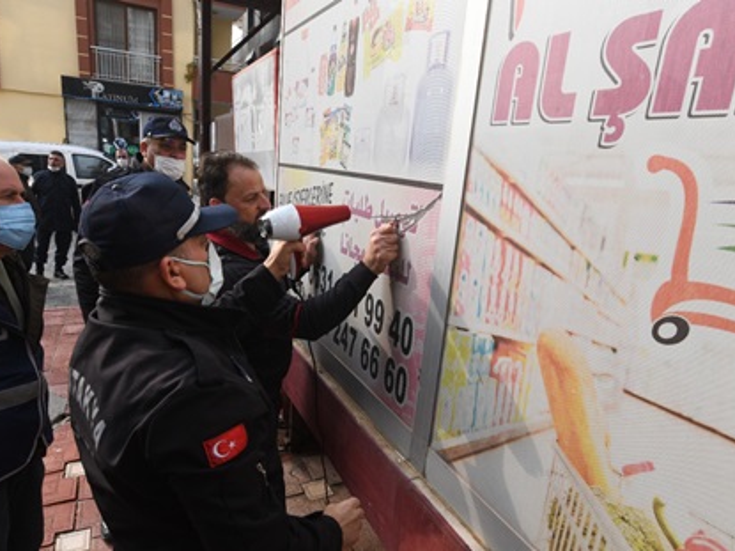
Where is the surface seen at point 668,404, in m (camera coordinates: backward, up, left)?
(-1.07, -0.26, -0.60)

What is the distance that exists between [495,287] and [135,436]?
3.34 feet

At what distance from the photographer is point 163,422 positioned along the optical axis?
1071 mm

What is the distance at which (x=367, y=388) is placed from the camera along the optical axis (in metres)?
2.37

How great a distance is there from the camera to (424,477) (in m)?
1.90

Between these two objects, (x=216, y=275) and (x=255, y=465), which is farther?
(x=216, y=275)

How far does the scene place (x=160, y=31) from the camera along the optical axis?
19.1m

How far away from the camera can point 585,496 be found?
4.16ft

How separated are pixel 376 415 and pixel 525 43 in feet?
5.10

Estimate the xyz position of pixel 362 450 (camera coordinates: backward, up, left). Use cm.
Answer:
(-228, -75, 2)

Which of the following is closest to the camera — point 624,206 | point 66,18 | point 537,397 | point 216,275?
point 624,206

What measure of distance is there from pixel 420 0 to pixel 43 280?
187cm

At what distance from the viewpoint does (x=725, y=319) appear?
96 centimetres

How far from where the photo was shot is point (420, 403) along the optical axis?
193 centimetres

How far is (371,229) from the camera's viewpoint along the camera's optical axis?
227 cm

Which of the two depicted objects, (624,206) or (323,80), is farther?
(323,80)

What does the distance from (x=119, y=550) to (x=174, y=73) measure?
21062 millimetres

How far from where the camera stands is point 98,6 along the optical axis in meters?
18.4

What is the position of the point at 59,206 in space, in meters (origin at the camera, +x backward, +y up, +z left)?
(-7.96, 1.04, 4.64)

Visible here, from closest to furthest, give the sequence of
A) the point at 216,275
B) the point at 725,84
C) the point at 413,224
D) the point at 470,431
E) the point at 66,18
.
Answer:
1. the point at 725,84
2. the point at 470,431
3. the point at 413,224
4. the point at 216,275
5. the point at 66,18

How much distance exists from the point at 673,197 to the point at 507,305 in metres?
0.57

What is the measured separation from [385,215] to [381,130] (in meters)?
0.35

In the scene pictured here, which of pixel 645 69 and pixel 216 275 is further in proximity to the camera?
pixel 216 275
